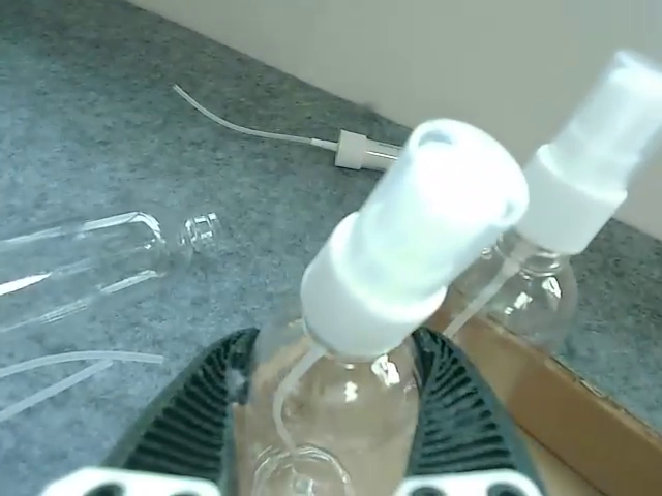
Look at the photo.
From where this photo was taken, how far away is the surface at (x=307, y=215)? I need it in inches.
approximately 10.4 inches
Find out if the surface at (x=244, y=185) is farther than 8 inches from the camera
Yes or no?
yes
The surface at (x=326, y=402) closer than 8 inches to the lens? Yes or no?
yes
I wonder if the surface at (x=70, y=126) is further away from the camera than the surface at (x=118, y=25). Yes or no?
no
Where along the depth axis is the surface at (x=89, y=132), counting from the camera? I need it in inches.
approximately 11.3 inches
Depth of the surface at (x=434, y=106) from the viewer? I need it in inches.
approximately 12.9 inches
